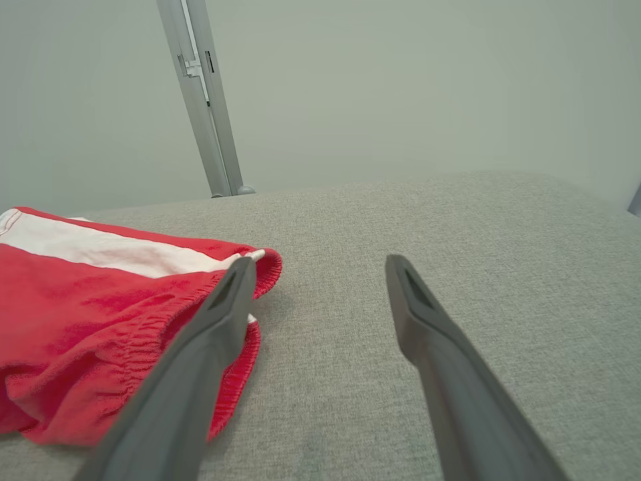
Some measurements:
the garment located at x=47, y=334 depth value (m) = 0.150
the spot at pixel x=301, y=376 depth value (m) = 0.178
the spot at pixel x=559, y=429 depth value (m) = 0.151
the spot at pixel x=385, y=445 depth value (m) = 0.150
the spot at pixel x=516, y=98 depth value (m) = 0.644
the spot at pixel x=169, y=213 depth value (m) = 0.359
